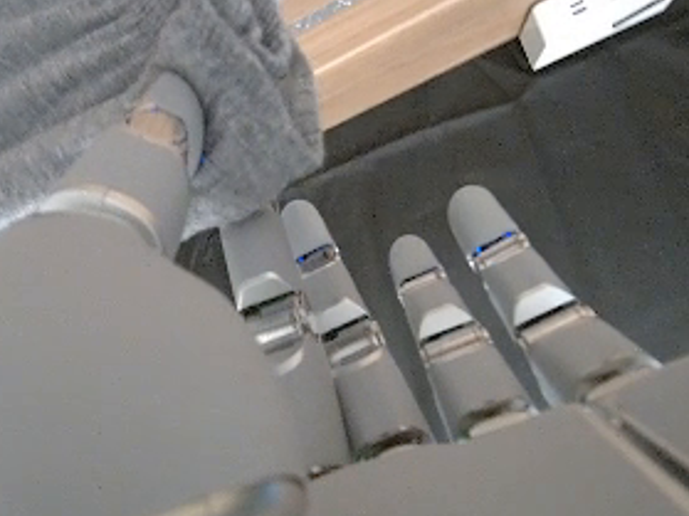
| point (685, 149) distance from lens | 71.7 centimeters. |
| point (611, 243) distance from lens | 70.7 centimeters. |
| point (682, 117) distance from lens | 72.4 centimeters. |
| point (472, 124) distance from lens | 75.2 centimeters. |
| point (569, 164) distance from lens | 72.7 centimeters. |
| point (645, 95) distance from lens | 73.5 centimeters. |
